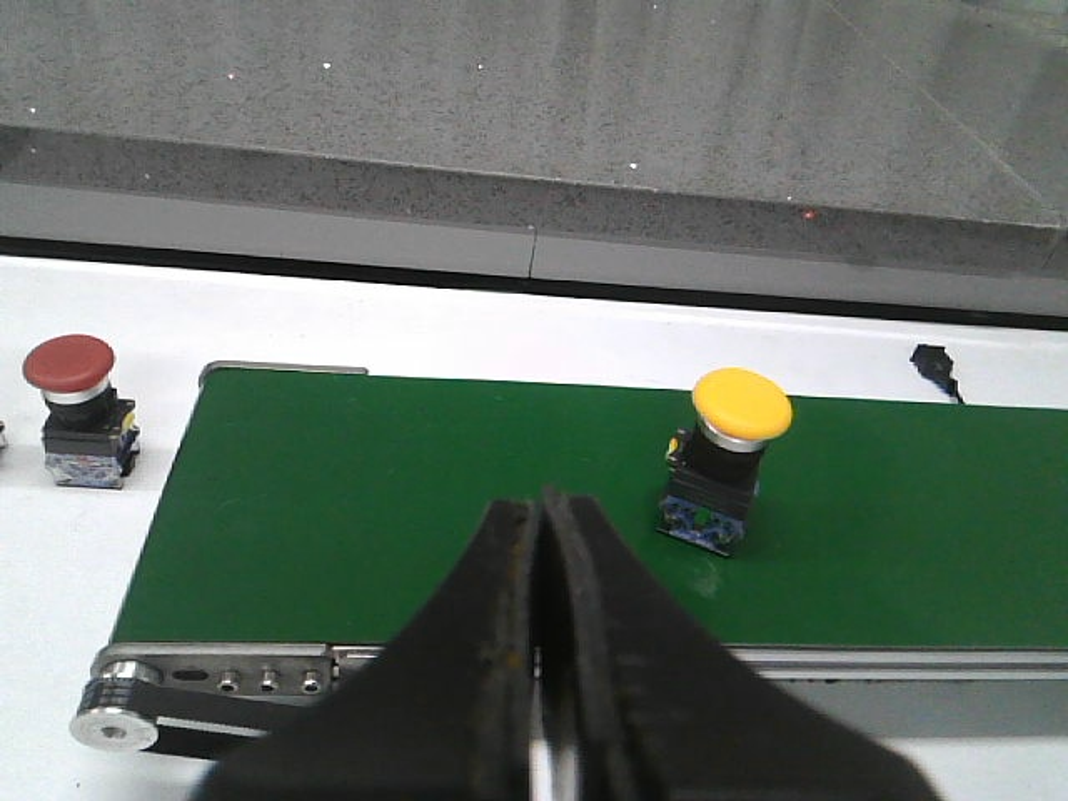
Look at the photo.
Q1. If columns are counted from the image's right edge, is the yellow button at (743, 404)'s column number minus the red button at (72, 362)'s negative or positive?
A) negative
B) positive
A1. A

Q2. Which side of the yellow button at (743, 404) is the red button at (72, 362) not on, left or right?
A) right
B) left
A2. A

